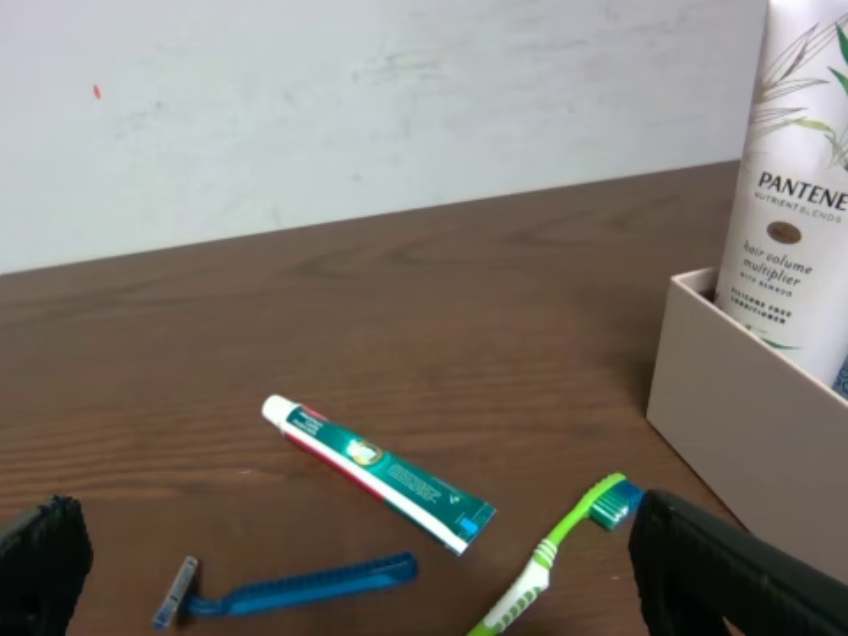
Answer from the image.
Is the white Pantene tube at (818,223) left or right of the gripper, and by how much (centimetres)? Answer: 17.6 centimetres right.
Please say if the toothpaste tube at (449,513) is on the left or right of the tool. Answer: Right.
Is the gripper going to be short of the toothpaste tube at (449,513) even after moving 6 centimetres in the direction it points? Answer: Yes.
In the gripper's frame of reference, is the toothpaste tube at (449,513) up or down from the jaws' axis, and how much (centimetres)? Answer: 13.3 centimetres down.
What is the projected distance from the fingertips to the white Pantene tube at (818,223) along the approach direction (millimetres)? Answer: 134 millimetres.
